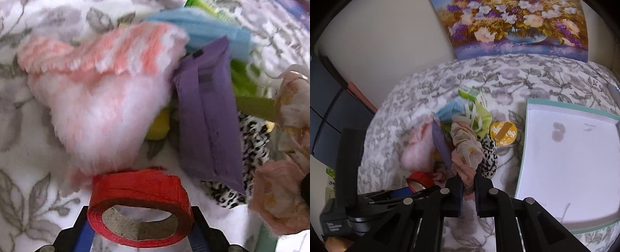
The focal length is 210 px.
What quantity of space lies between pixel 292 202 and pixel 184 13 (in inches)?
6.35

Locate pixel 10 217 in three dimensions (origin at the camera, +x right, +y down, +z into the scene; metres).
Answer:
(-0.116, 0.070, 0.124)

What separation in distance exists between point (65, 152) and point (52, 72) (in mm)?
65

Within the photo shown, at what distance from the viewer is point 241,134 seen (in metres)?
0.170

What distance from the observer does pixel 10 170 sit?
0.136m

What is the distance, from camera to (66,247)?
6.8cm

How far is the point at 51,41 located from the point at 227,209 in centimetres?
23.0

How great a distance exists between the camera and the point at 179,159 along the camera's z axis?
17.4cm

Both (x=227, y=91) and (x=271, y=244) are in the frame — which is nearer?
(x=227, y=91)

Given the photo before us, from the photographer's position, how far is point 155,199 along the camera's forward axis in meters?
0.088

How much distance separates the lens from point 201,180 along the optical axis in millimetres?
179

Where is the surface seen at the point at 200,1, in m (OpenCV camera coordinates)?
(0.052, -0.140, 0.197)

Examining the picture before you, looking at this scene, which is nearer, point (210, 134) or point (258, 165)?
point (210, 134)

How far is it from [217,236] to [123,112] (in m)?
0.078

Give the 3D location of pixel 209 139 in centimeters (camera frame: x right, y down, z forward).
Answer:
(3.7, 0.8, 13.6)

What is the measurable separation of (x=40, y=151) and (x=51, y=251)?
0.345ft

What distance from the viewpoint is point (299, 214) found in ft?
0.315

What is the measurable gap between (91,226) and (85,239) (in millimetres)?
10

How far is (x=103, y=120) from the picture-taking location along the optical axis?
0.105m

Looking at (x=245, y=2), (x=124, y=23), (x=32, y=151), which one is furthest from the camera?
(x=245, y=2)

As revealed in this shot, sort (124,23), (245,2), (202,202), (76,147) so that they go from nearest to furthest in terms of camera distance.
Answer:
(76,147)
(202,202)
(124,23)
(245,2)

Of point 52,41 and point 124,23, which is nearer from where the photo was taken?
point 52,41

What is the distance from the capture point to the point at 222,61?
116 mm
